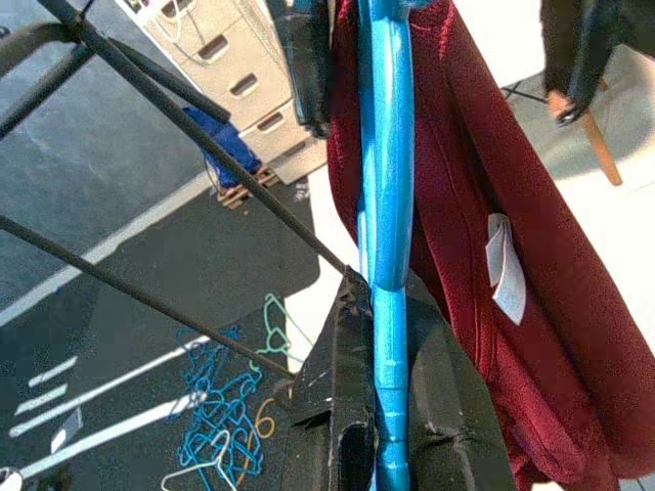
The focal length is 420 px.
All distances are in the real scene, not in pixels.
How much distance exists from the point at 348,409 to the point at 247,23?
153.6 centimetres

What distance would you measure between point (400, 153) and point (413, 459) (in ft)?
0.16

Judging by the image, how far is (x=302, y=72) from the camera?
89 millimetres

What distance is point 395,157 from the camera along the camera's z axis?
6.6cm

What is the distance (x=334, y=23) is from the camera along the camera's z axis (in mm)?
82

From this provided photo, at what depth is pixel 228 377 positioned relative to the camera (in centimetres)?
120.8

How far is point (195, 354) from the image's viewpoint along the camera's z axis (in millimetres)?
1347

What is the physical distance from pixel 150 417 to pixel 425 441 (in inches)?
56.89

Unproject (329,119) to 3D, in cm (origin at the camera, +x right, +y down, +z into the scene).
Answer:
(0.0, -3.0, 10.1)

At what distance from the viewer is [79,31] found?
1.366 feet

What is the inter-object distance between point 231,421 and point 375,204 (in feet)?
3.86

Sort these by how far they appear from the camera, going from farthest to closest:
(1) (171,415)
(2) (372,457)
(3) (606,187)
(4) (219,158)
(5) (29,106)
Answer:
(1) (171,415) > (3) (606,187) > (4) (219,158) > (5) (29,106) > (2) (372,457)

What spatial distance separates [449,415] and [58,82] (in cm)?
52.5

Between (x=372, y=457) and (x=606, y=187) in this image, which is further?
(x=606, y=187)

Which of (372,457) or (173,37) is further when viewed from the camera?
(173,37)

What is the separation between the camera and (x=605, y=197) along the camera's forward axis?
94.5 cm

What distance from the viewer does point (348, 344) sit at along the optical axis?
0.233ft

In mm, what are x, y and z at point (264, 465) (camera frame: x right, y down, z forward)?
(-157, 535, 996)

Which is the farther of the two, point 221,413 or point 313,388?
point 221,413

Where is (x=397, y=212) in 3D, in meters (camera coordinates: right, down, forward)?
(0.011, -0.005, 0.068)

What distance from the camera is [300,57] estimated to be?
0.291 feet

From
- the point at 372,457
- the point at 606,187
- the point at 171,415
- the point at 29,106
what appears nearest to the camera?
the point at 372,457
